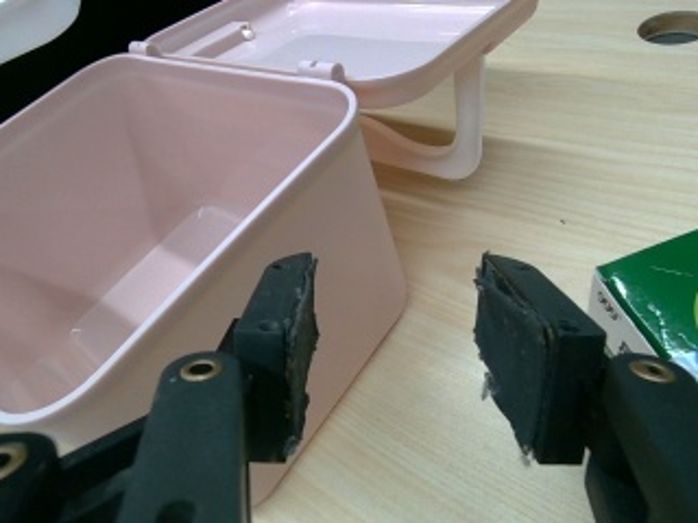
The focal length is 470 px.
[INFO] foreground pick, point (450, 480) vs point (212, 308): point (212, 308)
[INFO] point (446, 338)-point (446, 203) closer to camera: point (446, 338)
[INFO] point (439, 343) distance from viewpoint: 0.245 m
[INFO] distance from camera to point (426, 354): 0.243 m
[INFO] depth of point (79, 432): 0.127 m
